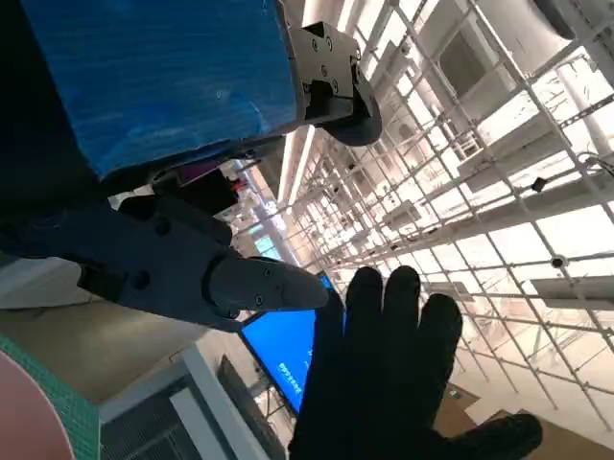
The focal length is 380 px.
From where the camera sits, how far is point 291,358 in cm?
120.8

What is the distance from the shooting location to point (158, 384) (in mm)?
1024

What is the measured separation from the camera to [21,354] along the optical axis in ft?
1.497

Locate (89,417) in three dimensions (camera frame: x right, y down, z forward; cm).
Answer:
(-30.1, 25.8, 51.8)

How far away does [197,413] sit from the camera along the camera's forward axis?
3.329 ft

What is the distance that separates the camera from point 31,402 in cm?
28.8

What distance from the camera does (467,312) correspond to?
487.0 cm

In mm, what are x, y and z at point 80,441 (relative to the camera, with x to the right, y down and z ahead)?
(-286, 265, 471)

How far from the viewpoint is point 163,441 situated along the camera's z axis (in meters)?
1.000

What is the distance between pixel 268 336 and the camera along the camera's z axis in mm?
1184

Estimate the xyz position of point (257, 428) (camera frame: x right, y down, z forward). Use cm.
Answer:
(-14.8, 60.4, 114.9)

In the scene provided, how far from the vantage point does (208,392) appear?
1027 mm

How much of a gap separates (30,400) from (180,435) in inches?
33.12
